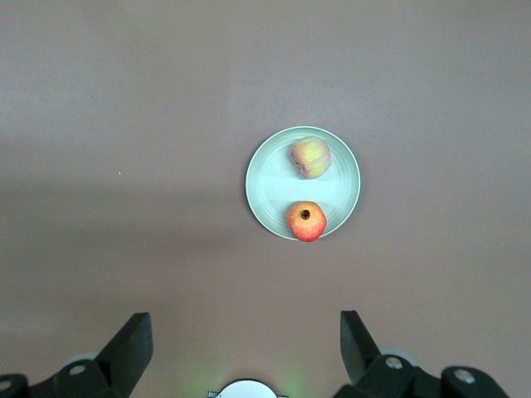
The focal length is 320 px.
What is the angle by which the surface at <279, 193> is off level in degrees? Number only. 2
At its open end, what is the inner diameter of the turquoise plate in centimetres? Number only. 21
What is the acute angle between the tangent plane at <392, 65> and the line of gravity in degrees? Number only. 90
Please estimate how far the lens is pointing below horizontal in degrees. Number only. 81
